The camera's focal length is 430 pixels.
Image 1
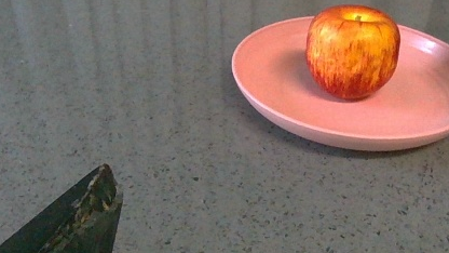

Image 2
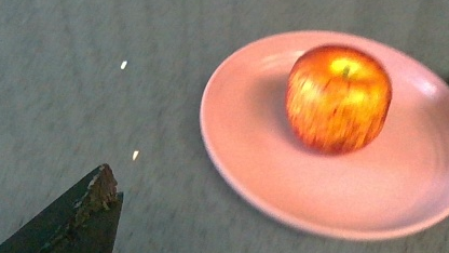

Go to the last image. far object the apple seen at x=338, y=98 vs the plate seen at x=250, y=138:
the plate
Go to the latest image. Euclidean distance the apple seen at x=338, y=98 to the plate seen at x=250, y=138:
80 mm
